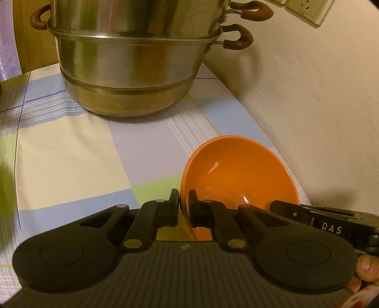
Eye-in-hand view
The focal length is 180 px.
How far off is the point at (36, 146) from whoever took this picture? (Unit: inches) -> 7.8 inches
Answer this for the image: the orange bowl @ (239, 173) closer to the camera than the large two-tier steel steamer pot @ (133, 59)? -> no
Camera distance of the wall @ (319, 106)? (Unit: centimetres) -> 25.0 centimetres
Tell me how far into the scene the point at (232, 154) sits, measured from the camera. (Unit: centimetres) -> 21.0 centimetres
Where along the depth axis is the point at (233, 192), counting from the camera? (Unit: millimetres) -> 223 millimetres
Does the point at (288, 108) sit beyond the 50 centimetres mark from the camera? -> no
